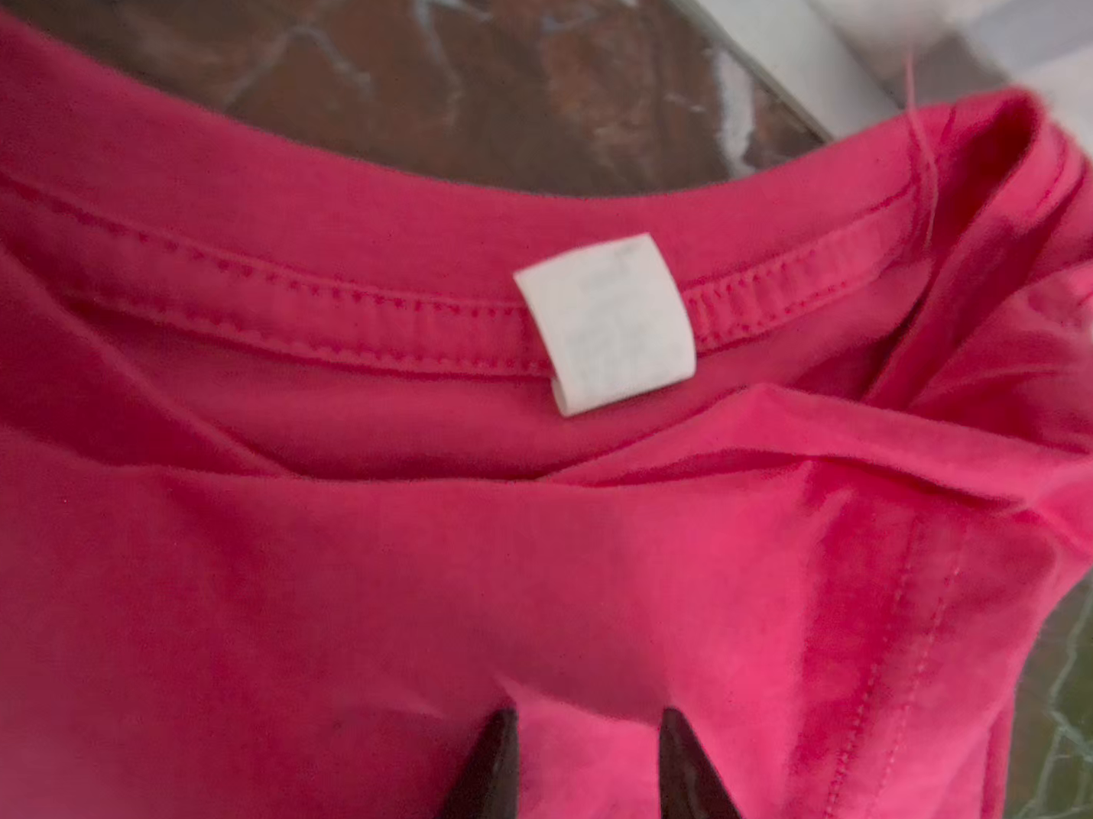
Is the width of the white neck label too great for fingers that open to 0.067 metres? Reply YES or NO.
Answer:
NO
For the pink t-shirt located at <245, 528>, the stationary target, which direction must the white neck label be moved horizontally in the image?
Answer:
left
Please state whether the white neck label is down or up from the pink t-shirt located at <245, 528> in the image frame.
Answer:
up
